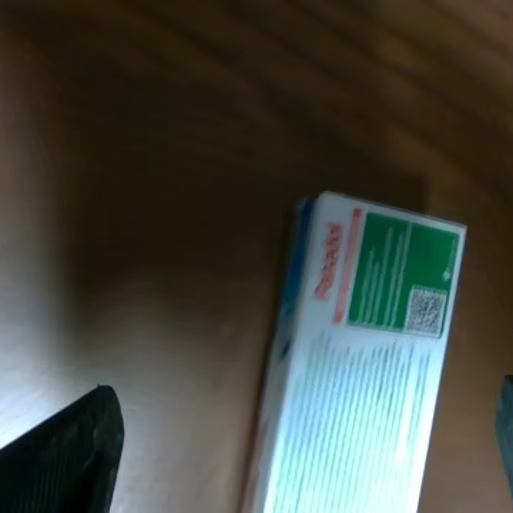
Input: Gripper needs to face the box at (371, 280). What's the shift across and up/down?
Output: 0.8 inches to the right, then 0.3 inches up
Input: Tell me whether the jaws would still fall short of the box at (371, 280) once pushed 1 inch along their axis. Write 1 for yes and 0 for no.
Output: 1
